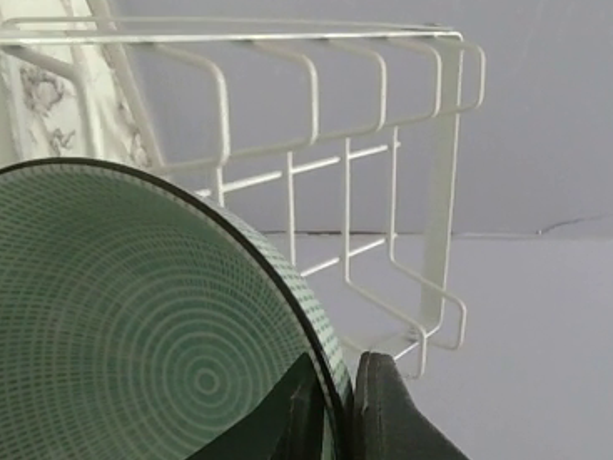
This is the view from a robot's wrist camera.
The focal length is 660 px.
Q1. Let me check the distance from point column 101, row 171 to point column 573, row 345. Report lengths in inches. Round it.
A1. 24 in

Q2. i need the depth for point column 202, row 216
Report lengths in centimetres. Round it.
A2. 14 cm

